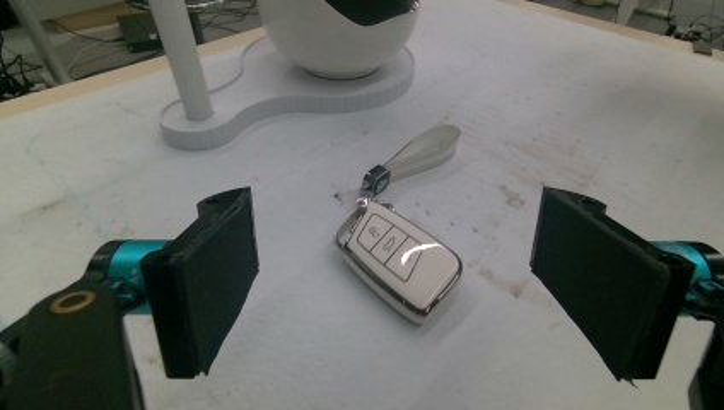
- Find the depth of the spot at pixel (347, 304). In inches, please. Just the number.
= 7.4
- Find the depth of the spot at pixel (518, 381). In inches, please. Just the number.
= 6.5
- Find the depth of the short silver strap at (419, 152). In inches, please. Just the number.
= 10.0
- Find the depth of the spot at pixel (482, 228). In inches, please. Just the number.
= 9.0
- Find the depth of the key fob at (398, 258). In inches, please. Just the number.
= 7.3
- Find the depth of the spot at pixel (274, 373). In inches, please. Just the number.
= 6.4
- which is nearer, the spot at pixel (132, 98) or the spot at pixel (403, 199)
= spot at pixel (403, 199)
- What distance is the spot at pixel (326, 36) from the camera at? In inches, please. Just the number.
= 11.0
